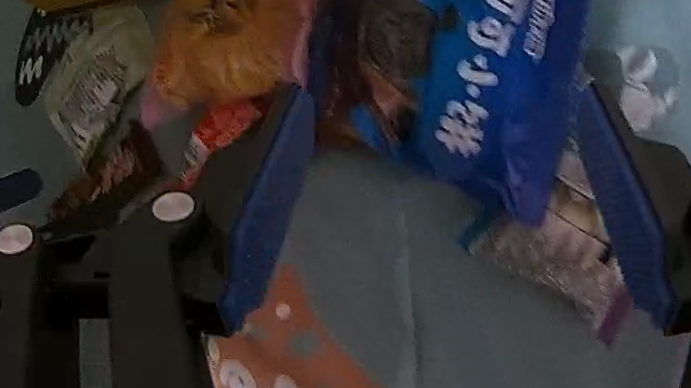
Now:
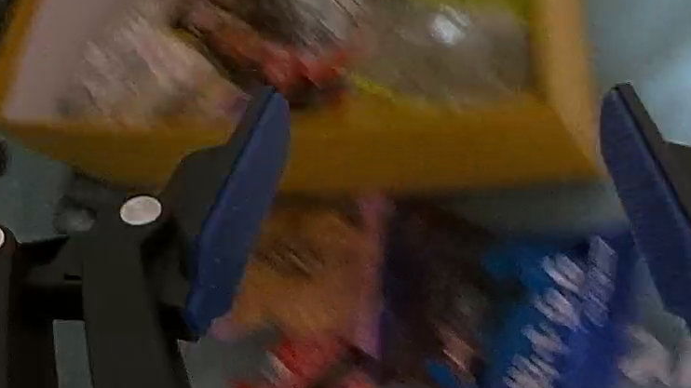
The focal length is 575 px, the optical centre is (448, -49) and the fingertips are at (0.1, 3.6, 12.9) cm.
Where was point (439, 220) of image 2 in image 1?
out of view
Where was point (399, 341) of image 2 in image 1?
[327, 91]
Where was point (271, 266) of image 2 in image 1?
[205, 24]
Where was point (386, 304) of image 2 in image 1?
[318, 50]
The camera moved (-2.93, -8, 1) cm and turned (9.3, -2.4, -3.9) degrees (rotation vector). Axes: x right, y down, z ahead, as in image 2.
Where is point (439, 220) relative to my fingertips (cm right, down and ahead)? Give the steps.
Same point in image 1: out of view, so can't triangulate
Estimated depth ≈ 23.7 cm
Right of the camera ≈ -0.4 cm
Down from the camera ≈ 12.0 cm
From the fingertips = (right, down, depth) - fingertips = (-0.4, 12.0, 23.7) - (0.1, 3.6, 12.9) = (-0.5, 8.4, 10.8) cm
Would the fingertips close on that exact spot? no
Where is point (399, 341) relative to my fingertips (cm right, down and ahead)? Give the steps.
Same point in image 1: (327, 91)
Lens distortion: too large to triangulate
Estimated depth ≈ 20.3 cm
Right of the camera ≈ -2.1 cm
Down from the camera ≈ 16.6 cm
From the fingertips = (right, down, depth) - fingertips = (-2.1, 16.6, 20.3) - (0.1, 3.6, 12.9) = (-2.2, 13.0, 7.4) cm
Would the fingertips close on that exact spot? no
